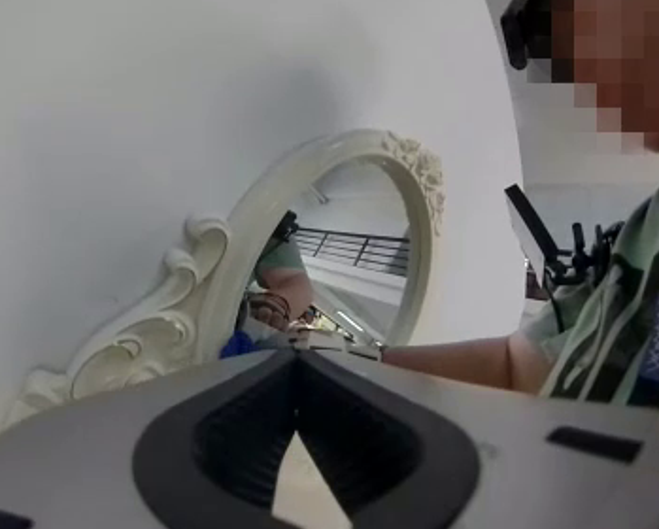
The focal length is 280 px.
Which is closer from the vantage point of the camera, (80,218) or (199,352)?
(80,218)

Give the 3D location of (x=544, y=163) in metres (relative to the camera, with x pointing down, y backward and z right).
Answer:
(-1.829, -4.874, 4.393)

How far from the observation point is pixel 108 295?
28.9 cm

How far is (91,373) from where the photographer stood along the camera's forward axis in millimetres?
260

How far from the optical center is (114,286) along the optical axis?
0.959 feet

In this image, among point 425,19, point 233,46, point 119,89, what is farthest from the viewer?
point 425,19

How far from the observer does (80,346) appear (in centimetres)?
27.2

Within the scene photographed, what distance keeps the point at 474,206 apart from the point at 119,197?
3.475ft

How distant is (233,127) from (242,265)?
198 millimetres

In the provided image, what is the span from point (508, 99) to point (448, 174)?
109.2cm

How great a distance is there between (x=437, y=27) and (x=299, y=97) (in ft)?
2.355

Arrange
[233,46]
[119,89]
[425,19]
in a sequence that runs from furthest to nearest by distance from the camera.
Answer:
[425,19], [233,46], [119,89]

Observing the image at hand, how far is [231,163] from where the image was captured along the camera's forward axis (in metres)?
0.366

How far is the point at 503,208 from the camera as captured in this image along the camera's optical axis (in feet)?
4.140

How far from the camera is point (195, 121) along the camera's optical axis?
319 millimetres

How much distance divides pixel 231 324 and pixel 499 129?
4.763 feet

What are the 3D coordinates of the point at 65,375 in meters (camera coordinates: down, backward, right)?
(0.148, -0.254, -0.304)

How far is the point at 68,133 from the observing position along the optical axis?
223 mm

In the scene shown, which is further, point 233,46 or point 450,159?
point 450,159

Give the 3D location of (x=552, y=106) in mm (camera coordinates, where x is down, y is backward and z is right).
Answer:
(-2791, -4299, 4417)

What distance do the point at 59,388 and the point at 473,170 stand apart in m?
1.194

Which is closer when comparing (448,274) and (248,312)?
(248,312)

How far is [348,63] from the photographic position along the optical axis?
483 mm
